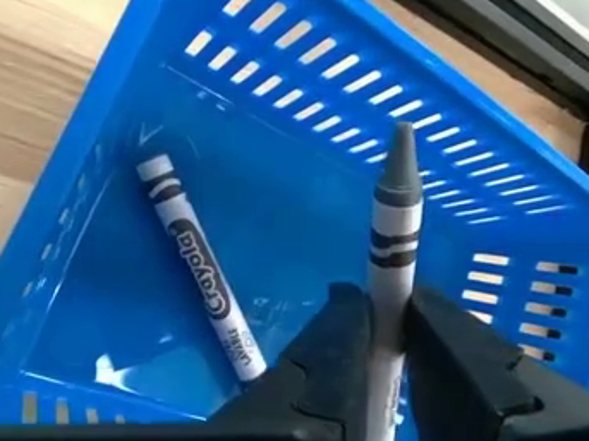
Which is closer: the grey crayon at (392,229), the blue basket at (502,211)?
the grey crayon
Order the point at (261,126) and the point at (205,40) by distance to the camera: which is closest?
the point at (205,40)
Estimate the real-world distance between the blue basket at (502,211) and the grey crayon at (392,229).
104 millimetres
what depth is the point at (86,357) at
144 millimetres
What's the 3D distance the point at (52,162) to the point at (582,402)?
81 millimetres
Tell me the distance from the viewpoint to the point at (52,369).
140 millimetres
